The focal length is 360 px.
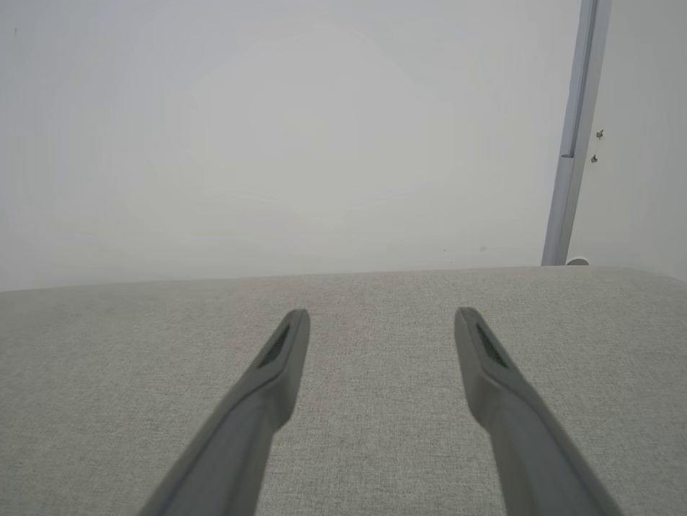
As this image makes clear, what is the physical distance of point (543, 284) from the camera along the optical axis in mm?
386

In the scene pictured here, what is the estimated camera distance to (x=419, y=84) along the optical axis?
496mm

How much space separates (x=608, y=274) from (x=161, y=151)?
2.132 ft

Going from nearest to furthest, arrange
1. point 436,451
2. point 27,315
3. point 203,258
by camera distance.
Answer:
point 436,451 < point 27,315 < point 203,258

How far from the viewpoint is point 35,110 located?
563 mm

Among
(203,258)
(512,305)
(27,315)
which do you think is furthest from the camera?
(203,258)

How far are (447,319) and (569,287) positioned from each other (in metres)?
0.156

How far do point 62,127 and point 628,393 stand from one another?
78.4 cm

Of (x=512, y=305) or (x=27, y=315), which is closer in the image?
(x=512, y=305)

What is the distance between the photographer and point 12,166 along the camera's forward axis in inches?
23.95

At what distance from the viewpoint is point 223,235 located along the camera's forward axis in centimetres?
62.9

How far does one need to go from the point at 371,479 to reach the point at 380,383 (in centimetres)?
7.6

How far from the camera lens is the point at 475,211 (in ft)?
1.862

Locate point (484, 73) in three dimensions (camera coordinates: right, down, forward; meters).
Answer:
(0.197, -0.259, 0.480)

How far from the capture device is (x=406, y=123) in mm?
520

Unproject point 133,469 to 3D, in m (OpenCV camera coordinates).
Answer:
(-0.144, 0.145, 0.252)

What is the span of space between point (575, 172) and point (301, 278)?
0.475m

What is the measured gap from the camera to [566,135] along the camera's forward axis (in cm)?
53.2

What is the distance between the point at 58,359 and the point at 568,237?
2.437 ft

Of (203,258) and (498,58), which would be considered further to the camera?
(203,258)

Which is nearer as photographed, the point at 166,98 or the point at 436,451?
the point at 436,451

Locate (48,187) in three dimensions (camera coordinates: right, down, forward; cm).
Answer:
(-49.2, -11.7, 62.0)

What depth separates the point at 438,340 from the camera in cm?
31.5
